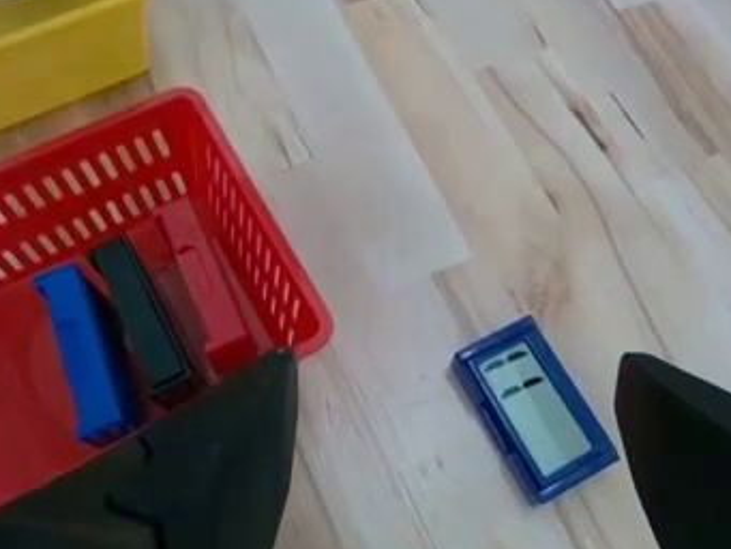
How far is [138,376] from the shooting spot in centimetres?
25.6

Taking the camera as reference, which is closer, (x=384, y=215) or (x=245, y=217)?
(x=245, y=217)

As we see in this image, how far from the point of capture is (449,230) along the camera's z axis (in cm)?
30.0

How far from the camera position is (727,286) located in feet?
0.956

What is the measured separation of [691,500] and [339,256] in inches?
8.64

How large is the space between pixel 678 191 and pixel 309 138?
0.554 ft

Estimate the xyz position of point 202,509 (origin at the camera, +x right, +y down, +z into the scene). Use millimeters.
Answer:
(-16, 23, 68)

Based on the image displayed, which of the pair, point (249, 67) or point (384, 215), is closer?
point (384, 215)

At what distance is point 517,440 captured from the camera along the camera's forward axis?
0.834 feet

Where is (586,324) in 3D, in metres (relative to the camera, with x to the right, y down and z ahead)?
(0.091, 0.021, 0.284)

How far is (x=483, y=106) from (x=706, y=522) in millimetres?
269

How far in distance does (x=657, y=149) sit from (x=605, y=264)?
0.068 meters

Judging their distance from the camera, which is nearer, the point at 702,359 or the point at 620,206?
the point at 702,359

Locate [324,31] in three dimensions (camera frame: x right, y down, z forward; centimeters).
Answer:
(-2.0, -12.0, 34.2)

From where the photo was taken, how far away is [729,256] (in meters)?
0.297

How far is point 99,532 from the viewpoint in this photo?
52 mm

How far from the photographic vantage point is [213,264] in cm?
25.2

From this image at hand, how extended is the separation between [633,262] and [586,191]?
1.50 inches

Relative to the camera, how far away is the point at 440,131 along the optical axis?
31.9cm

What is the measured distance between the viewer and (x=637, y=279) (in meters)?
0.292

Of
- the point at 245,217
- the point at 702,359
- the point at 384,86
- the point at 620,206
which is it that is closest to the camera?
the point at 245,217

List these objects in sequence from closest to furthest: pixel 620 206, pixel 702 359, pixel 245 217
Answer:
1. pixel 245 217
2. pixel 702 359
3. pixel 620 206
